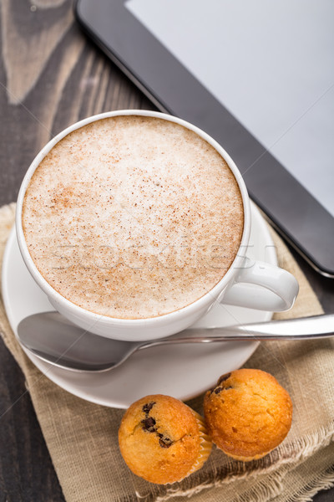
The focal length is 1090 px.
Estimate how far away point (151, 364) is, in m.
0.543
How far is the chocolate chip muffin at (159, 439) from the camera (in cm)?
50.7
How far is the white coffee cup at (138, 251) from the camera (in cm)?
50.2
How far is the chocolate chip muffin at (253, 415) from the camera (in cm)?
51.4
